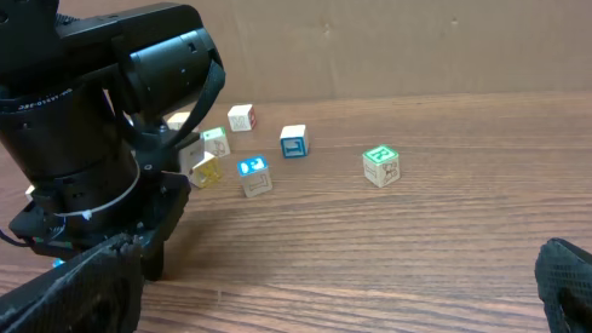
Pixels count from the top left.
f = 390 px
Q1. Tell me if the green-faced cube at 381,158 would slide into a 3 inches opening without touching the sides.
(a) No
(b) Yes
A1. (b)

Q2. Could you estimate how far the green-faced cube at 381,158 is from the camera?
(a) 8 inches
(b) 16 inches
(c) 4 inches
(d) 32 inches
A2. (b)

Q3. Estimate the true distance between the green-faced cube at 381,158 and the wooden cube at 206,181.
(a) 5 inches
(b) 8 inches
(c) 13 inches
A3. (b)

